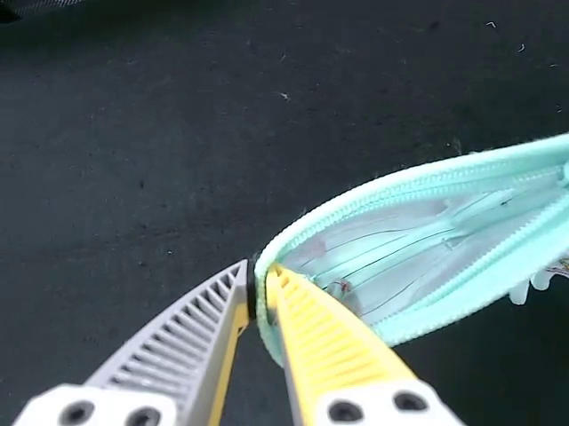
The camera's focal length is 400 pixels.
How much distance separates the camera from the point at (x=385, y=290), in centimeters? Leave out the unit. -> 15.5
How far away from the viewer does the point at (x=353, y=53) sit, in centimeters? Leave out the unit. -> 32.7
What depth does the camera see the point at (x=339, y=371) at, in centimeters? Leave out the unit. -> 8.6
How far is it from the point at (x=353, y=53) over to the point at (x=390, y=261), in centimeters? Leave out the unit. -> 22.6
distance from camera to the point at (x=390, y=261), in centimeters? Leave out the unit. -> 15.5
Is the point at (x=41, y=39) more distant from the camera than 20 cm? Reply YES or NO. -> YES.
